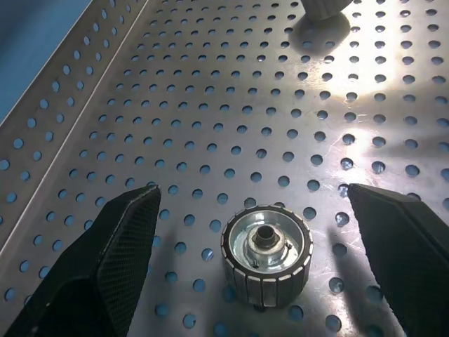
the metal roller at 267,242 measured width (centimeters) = 3.4
